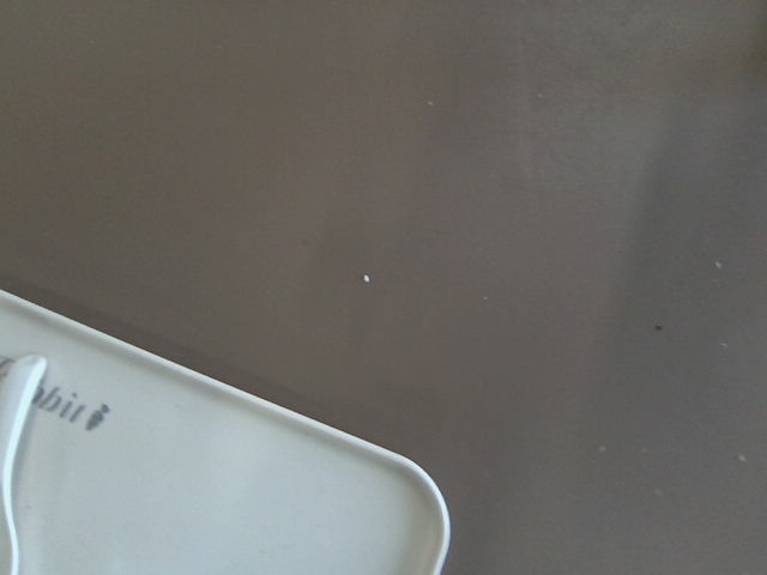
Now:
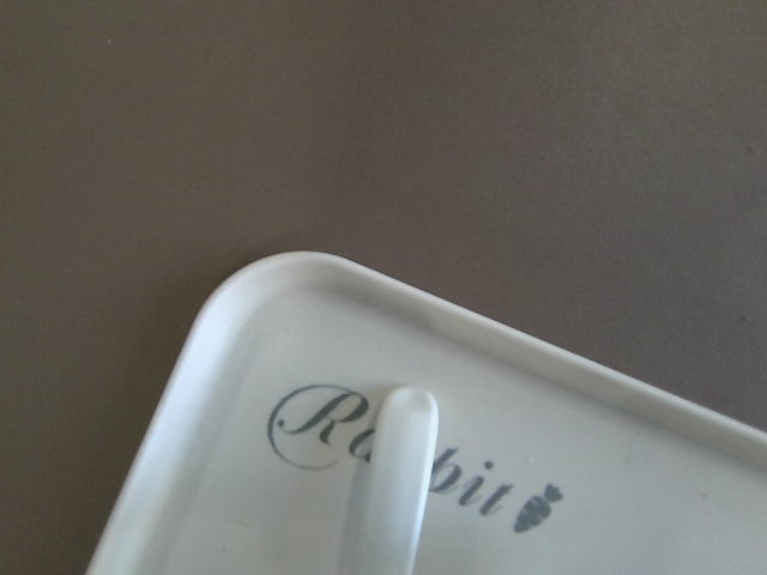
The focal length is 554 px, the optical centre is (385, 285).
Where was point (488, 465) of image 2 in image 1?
[74, 395]
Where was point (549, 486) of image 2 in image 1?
[103, 405]
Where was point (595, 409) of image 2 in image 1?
[127, 363]
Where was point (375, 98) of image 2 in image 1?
[31, 201]
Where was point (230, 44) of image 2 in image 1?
out of view
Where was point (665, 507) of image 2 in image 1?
[159, 413]
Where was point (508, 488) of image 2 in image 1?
[83, 407]
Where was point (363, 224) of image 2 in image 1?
[22, 269]
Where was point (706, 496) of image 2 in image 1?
[180, 407]
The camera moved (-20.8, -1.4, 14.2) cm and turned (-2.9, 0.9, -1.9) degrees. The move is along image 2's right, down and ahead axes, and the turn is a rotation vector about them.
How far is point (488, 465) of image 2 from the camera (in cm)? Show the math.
Same point in image 1: (74, 395)
Lens distortion: small
Corrected for the turn = (74, 395) rotated by (2.9, -0.9, 1.9) degrees = (62, 356)
Shift in x = 62 - 488 = -426 px
Pixels from centre = 62 - 385 = -323 px
Depth = (focal length · move right - pixels from centre · move ahead) / shift = (554 · (-20.8) - (-323) · 14.2) / (-426) = (-11523.2 - (-4586.6)) / (-426) = -6936.6 / (-426) = 16.3 cm
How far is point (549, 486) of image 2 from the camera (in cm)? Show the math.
Same point in image 1: (103, 405)
Lens distortion: small
Corrected for the turn = (103, 405) rotated by (2.9, -0.9, 1.9) degrees = (91, 367)
Shift in x = 91 - 549 = -458 px
Pixels from centre = 91 - 385 = -294 px
Depth = (focal length · move right - pixels from centre · move ahead) / shift = (554 · (-20.8) - (-294) · 14.2) / (-458) = (-11523.2 - (-4174.8)) / (-458) = -7348.4 / (-458) = 16.0 cm
